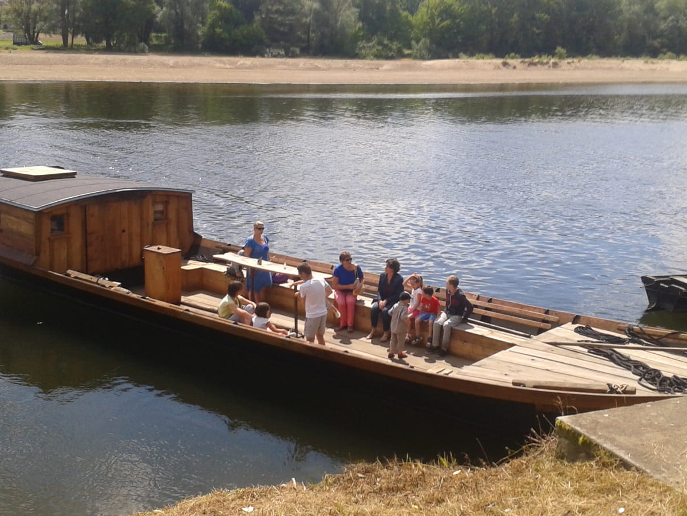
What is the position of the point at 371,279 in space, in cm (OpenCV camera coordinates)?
(51, 39, 1468)

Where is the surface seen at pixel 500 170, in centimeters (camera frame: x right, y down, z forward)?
(652, -362, 3395)

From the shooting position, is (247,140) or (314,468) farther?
(247,140)

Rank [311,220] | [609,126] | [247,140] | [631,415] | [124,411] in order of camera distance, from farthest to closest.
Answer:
[609,126], [247,140], [311,220], [124,411], [631,415]

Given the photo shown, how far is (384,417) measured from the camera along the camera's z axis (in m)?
12.0

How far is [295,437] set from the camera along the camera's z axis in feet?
38.1

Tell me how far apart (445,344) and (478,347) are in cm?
52

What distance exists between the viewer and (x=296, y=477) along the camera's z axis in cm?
1046

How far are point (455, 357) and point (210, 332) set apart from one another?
4.16m

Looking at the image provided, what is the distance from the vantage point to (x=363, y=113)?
52354 mm

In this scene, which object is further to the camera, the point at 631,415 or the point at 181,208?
the point at 181,208

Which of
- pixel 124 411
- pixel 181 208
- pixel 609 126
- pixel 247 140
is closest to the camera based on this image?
pixel 124 411

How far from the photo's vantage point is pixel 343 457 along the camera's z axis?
11.0 metres

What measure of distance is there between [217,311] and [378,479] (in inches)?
236

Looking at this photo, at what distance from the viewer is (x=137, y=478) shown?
10.4 meters

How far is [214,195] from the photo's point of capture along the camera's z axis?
2772 cm

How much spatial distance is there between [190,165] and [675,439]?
2715 centimetres

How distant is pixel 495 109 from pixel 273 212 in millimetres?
34965

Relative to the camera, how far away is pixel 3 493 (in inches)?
396

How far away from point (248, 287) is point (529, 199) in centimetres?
1625

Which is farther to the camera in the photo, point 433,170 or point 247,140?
point 247,140

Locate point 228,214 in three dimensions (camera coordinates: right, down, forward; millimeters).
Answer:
(-3514, -1323, 24976)

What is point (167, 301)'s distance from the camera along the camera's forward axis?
47.0 feet
